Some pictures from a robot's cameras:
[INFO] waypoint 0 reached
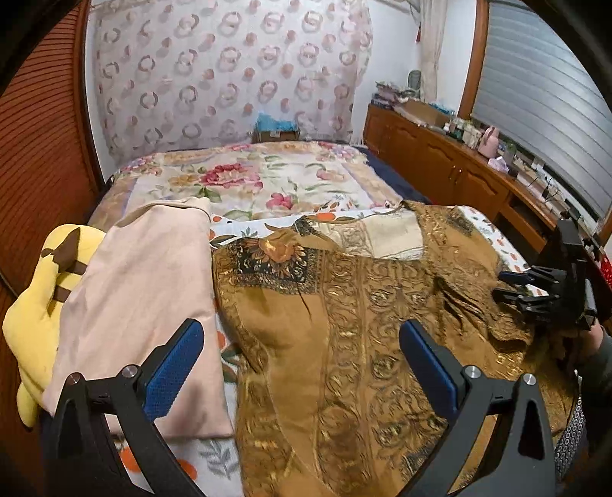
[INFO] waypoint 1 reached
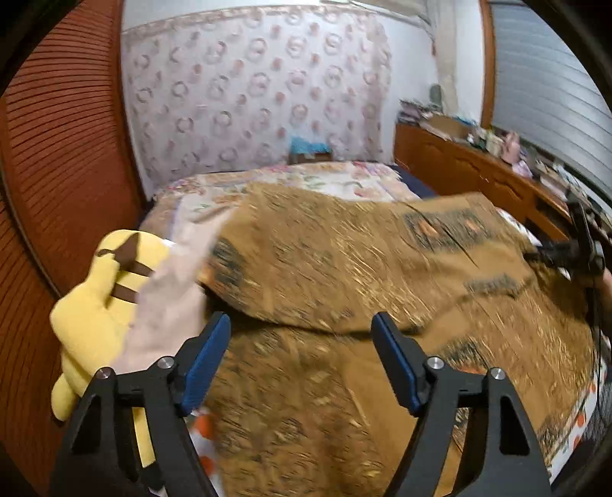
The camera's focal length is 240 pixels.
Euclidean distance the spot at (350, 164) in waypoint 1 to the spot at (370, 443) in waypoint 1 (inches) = 56
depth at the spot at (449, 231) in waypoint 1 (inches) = 12
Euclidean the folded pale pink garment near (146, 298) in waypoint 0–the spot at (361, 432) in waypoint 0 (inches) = 7
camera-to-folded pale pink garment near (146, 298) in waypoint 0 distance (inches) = 6
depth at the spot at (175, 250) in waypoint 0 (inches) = 7
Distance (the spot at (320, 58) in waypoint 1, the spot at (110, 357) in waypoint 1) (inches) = 84
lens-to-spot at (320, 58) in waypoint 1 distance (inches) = 55
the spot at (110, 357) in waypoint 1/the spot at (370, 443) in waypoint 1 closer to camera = spot at (370, 443) in waypoint 1
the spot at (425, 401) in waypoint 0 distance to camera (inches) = 6
